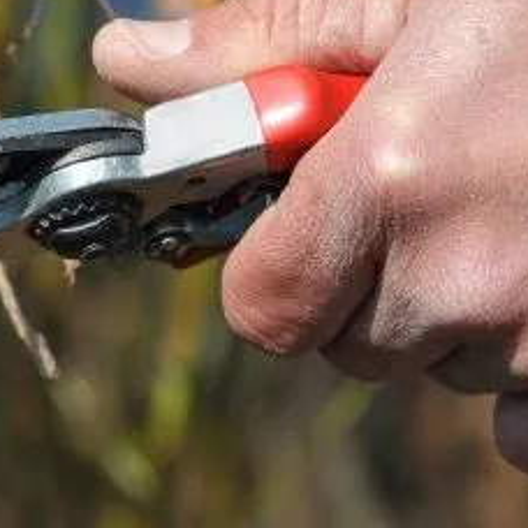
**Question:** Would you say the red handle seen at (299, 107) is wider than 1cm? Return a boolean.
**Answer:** true

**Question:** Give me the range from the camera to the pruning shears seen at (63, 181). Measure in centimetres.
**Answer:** 59cm

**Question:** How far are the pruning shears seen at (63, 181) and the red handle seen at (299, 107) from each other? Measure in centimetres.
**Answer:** 5cm

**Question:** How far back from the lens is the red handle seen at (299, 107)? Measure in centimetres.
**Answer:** 60cm

